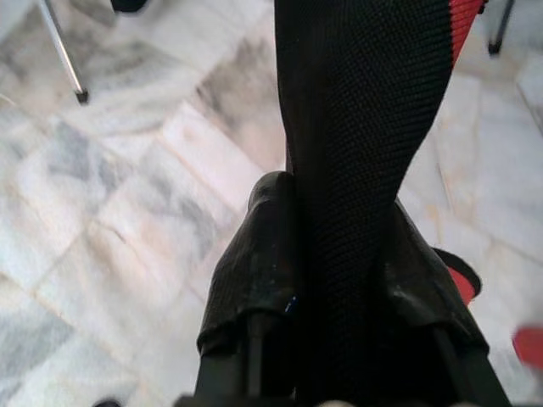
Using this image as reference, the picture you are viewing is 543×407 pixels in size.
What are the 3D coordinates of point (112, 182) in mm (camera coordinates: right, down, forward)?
(-383, -46, 823)

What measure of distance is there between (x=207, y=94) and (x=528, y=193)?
0.805 m

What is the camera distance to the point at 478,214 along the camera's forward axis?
0.762 metres

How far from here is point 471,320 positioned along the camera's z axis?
2.40 inches

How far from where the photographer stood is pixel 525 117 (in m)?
0.820

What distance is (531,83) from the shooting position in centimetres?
84.0

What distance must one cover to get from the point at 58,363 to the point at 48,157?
49.2cm

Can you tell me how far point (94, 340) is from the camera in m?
0.700

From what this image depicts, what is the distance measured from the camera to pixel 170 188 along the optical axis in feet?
2.641

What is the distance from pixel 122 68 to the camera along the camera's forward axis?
0.938m

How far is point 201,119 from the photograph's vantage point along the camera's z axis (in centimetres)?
86.2

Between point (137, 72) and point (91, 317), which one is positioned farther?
point (137, 72)

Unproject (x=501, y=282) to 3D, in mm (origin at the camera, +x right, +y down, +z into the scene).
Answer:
(473, 166, 699)

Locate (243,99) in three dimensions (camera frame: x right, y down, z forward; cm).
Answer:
(-7.2, -26.1, 87.2)

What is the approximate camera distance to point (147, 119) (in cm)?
87.5

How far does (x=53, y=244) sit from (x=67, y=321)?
181 mm

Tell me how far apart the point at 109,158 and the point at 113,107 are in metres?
0.152

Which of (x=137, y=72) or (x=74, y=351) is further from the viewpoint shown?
(x=137, y=72)

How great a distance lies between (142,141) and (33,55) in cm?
47.6

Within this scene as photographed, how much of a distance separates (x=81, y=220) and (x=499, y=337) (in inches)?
36.10
